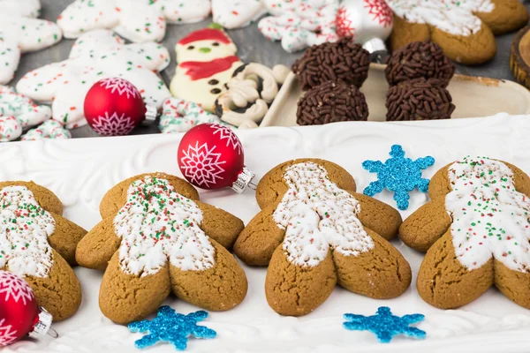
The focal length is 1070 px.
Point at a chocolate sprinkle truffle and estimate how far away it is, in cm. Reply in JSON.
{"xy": [333, 64], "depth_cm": 63.8}
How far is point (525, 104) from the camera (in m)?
0.656
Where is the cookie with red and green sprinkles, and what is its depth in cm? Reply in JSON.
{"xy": [162, 249], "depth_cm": 47.9}
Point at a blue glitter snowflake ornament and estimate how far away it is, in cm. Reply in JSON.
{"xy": [171, 328], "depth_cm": 46.0}
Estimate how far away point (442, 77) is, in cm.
63.4
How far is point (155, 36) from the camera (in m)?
0.735
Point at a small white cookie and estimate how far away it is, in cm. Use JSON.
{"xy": [94, 69], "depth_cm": 69.7}
